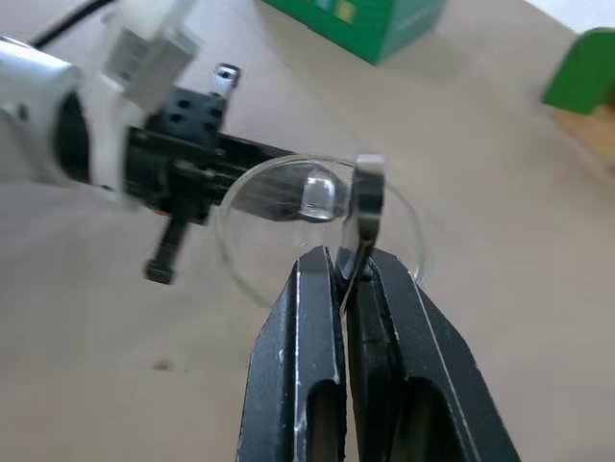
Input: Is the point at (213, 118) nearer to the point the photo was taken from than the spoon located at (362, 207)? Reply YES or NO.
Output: NO.
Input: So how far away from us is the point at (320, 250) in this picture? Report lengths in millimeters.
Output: 88 millimeters.
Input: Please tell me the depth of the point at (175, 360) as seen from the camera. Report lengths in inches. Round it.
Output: Depth: 8 inches.
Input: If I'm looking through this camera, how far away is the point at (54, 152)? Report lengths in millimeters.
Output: Roughly 178 millimeters.
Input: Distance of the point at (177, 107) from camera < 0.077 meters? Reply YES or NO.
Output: NO.
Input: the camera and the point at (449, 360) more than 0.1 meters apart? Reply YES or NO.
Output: NO.
